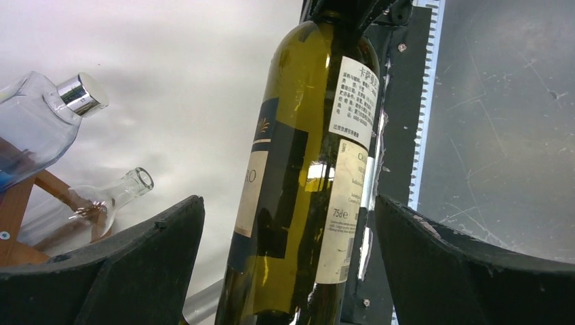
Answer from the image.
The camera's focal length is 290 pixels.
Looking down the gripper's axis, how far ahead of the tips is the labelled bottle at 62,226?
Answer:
about 7 cm
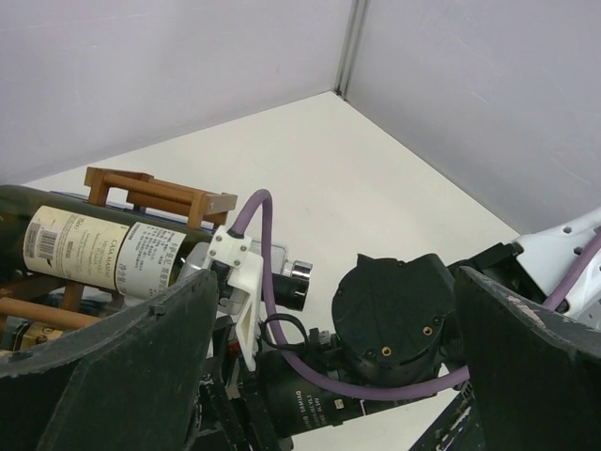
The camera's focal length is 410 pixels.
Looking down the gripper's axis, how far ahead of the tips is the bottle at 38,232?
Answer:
about 13 cm
